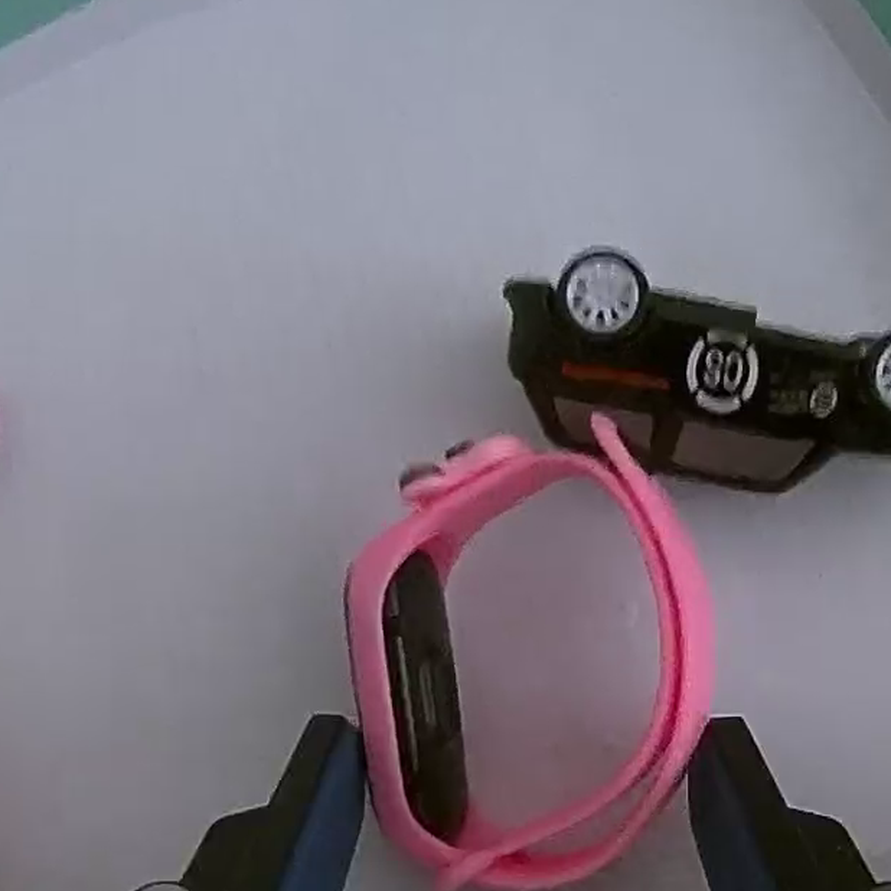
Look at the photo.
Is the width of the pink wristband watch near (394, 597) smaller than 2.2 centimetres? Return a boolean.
False
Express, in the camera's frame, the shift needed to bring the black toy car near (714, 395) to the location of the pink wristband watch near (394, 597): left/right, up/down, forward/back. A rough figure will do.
Left 4 centimetres / down 3 centimetres / forward 0 centimetres.
